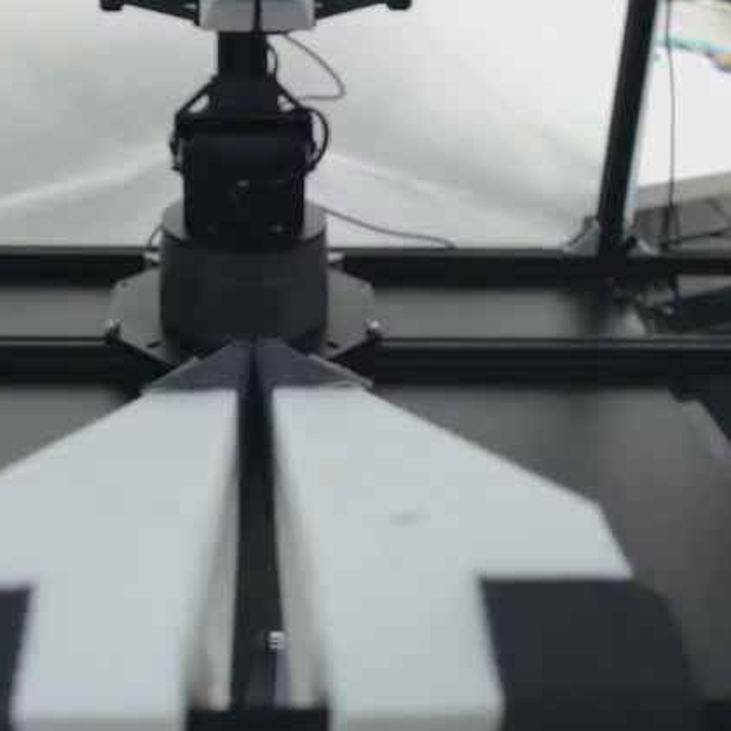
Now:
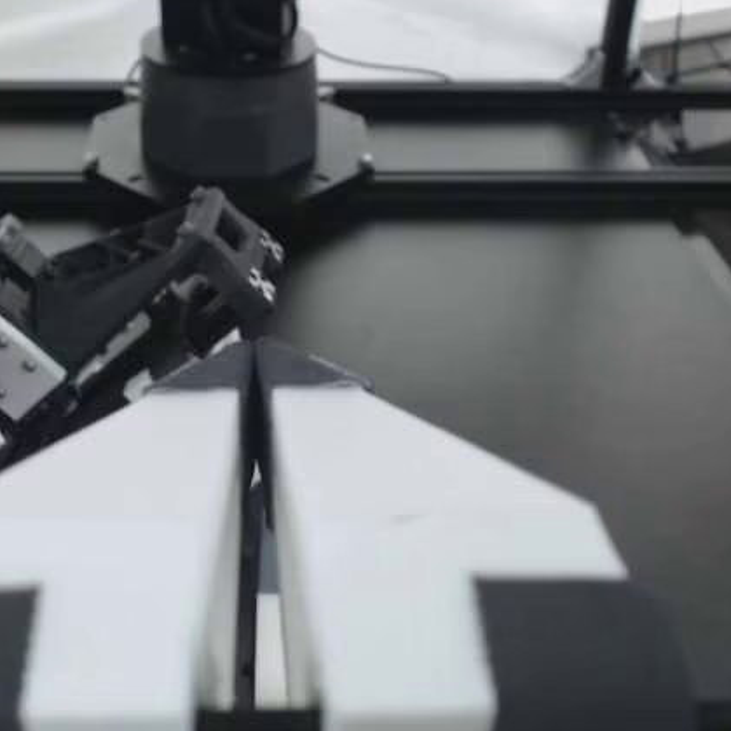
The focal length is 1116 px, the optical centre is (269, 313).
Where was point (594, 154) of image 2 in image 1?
[593, 321]
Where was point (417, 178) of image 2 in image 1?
[424, 345]
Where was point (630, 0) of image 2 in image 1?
[624, 170]
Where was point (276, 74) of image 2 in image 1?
[292, 248]
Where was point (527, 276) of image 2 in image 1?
[531, 443]
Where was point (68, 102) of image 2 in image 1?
[90, 268]
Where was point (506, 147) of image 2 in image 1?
[509, 313]
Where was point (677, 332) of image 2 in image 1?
[678, 500]
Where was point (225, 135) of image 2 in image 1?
[241, 305]
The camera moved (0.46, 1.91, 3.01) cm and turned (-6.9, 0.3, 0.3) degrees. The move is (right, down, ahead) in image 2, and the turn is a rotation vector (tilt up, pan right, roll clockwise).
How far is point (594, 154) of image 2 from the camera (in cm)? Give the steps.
In image 1: (593, 321)
Lens distortion: small
With the camera's turn undone = (593, 321) rotated by (6.9, -0.3, -0.3) degrees = (588, 184)
Shift in y = 184 − 154 = 30 px
Pixels from centre = 184 − 313 = -129 px
Depth = (focal length × move down − pixels from centre × move ahead) / shift = (1116 × 1.91 − (-129) × 3.01) / 30 = (2131.56 − (-388.29)) / 30 = 2519.85 / 30 = 84.0 cm
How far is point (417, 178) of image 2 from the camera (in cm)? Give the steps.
In image 1: (424, 345)
Lens distortion: small
With the camera's turn undone = (424, 345) rotated by (6.9, -0.3, -0.3) degrees = (418, 210)
Shift in y = 210 − 178 = 32 px
Pixels from centre = 210 − 313 = -103 px
Depth = (focal length × move down − pixels from centre × move ahead) / shift = (1116 × 1.91 − (-103) × 3.01) / 32 = (2131.56 − (-310.03)) / 32 = 2441.59 / 32 = 76.3 cm
